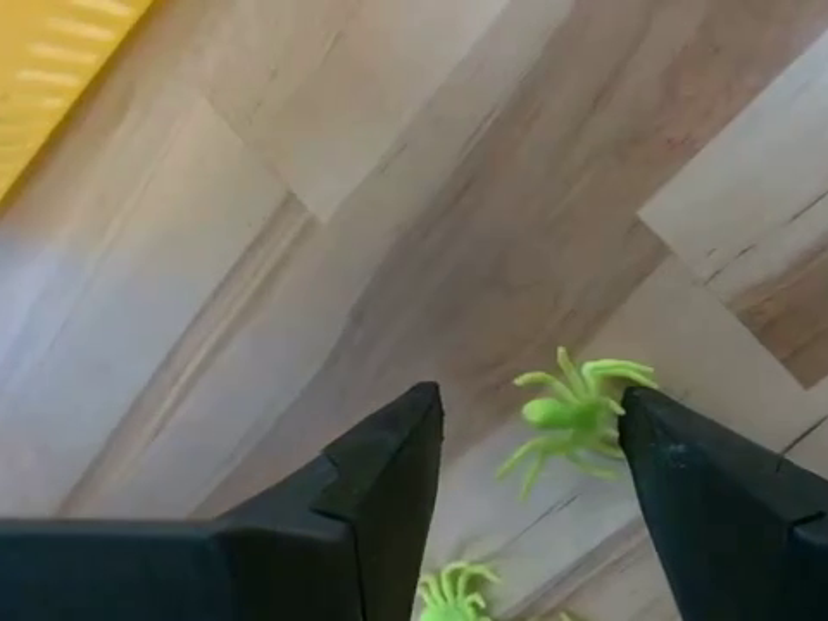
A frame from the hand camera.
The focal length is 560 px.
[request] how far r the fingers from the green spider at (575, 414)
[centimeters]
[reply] 0.8 cm
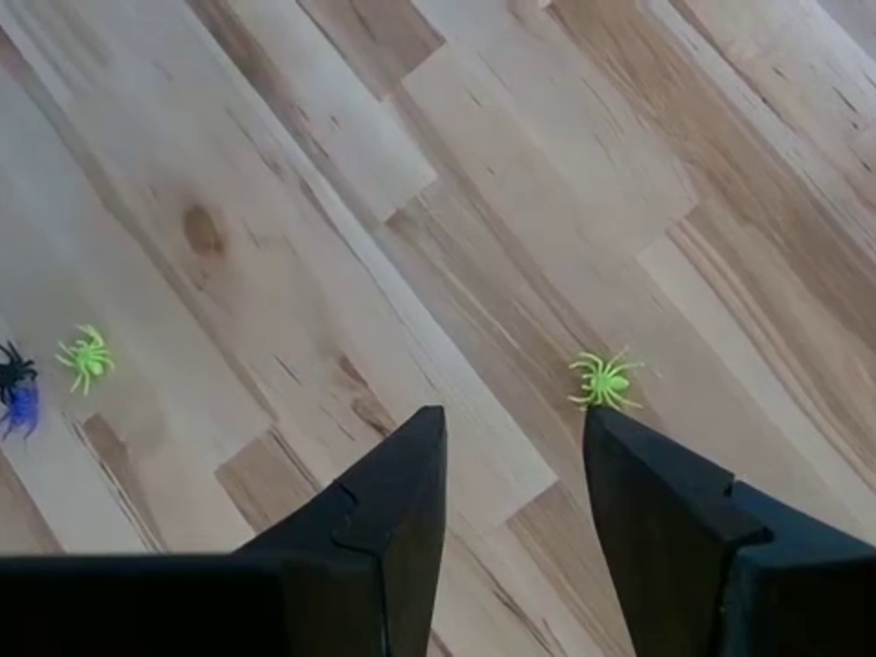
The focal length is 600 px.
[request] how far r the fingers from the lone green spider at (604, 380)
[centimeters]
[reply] 16.4 cm
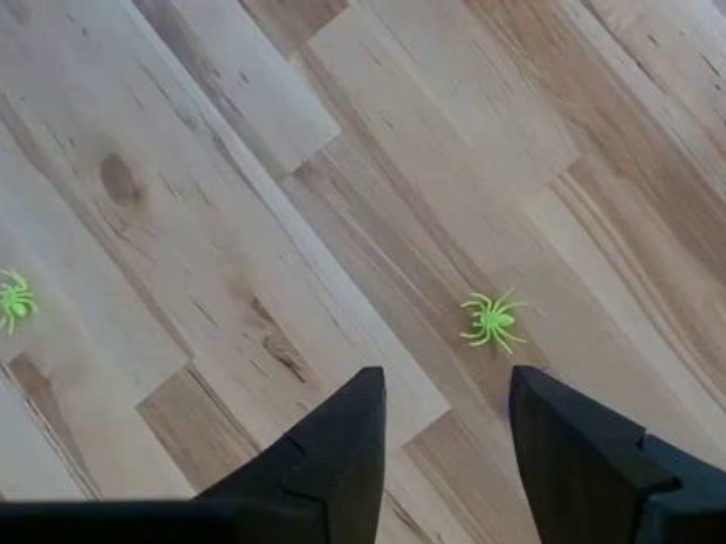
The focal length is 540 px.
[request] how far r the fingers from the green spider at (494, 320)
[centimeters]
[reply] 15.9 cm
